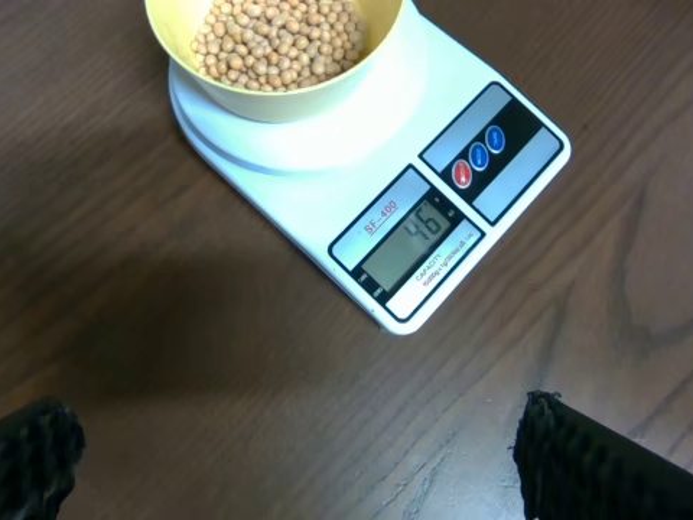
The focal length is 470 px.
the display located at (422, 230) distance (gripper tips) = 0.172 metres.
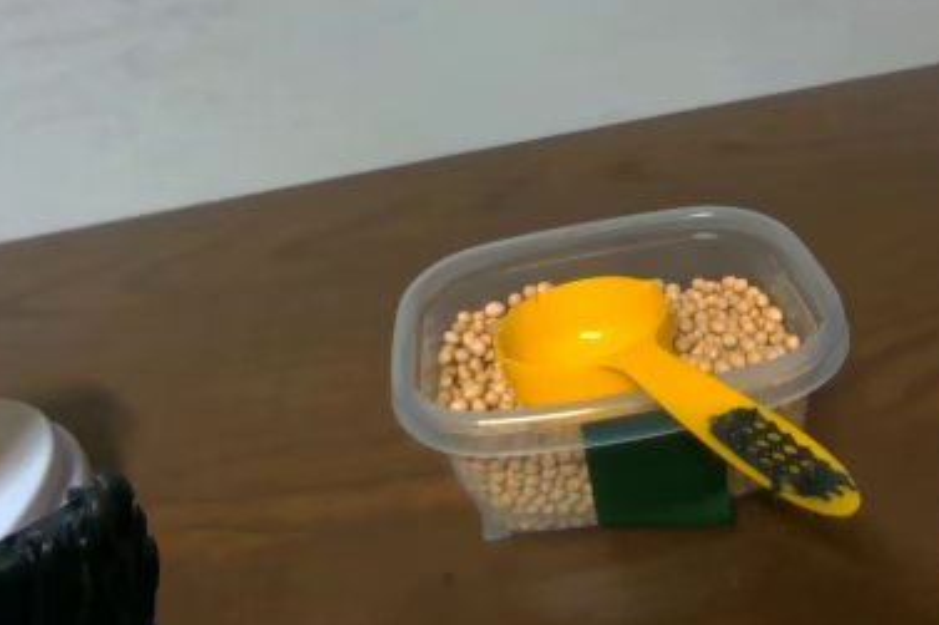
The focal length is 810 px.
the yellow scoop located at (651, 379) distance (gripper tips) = 0.161 metres.
